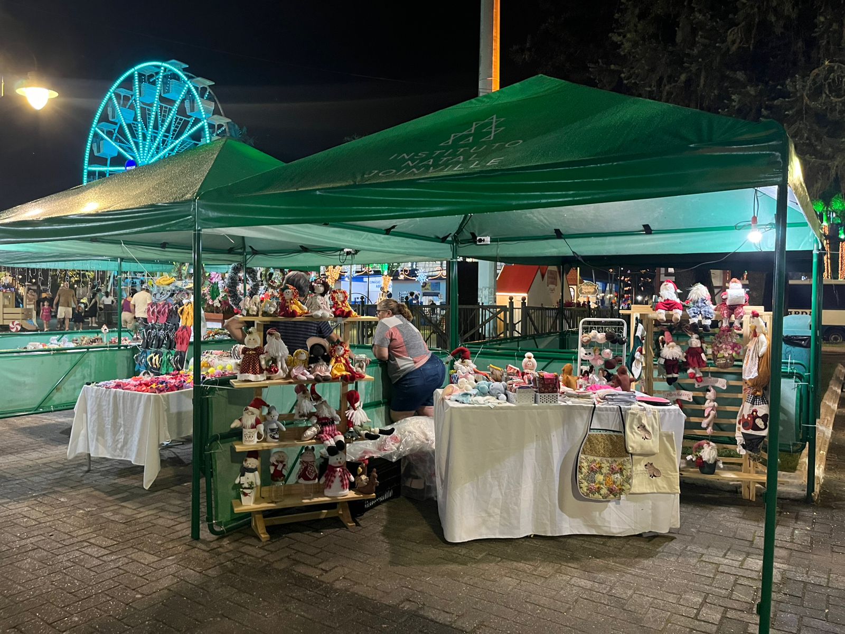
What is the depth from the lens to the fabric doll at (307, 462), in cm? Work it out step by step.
Edges: (307, 446), (307, 483)
Physical span across the view: about 27.4 cm
Span in pixels = 483 - 446 = 37 px
Focal length: about 610 px
Depth = focal length * physical span / span in pixels = 610 * 27.4 / 37 = 451.7 cm
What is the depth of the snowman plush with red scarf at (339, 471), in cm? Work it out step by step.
Edges: (338, 452), (338, 497)
Physical span across the view: about 32.6 cm
Span in pixels = 497 - 452 = 45 px
Depth = focal length * physical span / span in pixels = 610 * 32.6 / 45 = 441.9 cm
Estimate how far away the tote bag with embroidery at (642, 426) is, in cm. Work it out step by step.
Edges: (642, 405), (642, 455)
Physical span across the view: about 33.4 cm
Span in pixels = 455 - 405 = 50 px
Depth = focal length * physical span / span in pixels = 610 * 33.4 / 50 = 407.5 cm
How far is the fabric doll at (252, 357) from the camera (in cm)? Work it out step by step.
Edges: (255, 328), (248, 381)
Physical span across the view: about 37.5 cm
Span in pixels = sqrt((255 - 248)^2 + (381 - 328)^2) = 53 px
Depth = focal length * physical span / span in pixels = 610 * 37.5 / 53 = 431.6 cm
